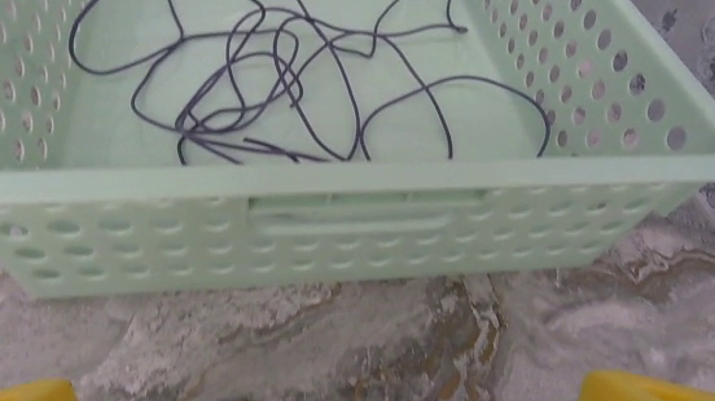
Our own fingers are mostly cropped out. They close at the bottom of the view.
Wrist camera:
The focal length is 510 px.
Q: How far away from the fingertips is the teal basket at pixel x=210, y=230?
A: Roughly 7.7 centimeters.
